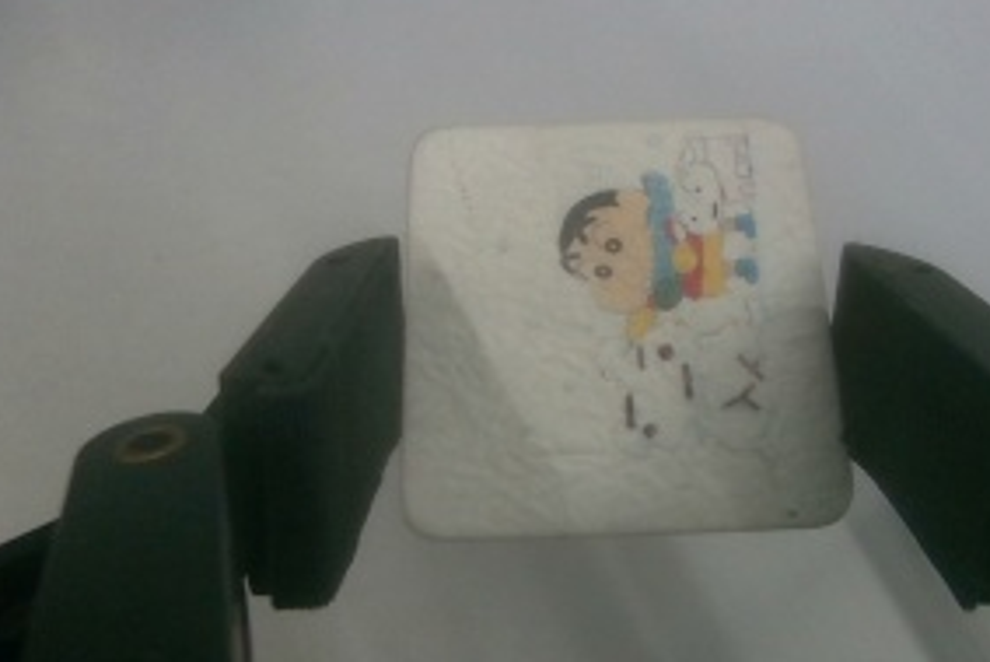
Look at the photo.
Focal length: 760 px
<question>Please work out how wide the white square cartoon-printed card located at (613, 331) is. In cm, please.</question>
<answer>roughly 5.0 centimeters</answer>
